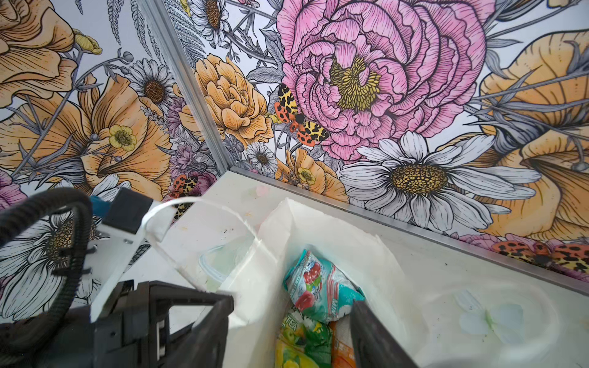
The top packet at (318,286) appears at a camera distance of 32.0 cm.
Measured from the camera, the farther of the surface at (434,220) and the surface at (107,230) is the surface at (434,220).
In this image, the depth of the surface at (171,33) is roughly 52.8 cm.
The surface at (107,230) and the top packet at (318,286) sit about 26.9 cm from each other.
How much farther the surface at (336,296) is than the surface at (289,210) from the camera: 5.3 cm.
Going straight from the surface at (125,100) to the surface at (289,210) covers 52.2 cm.
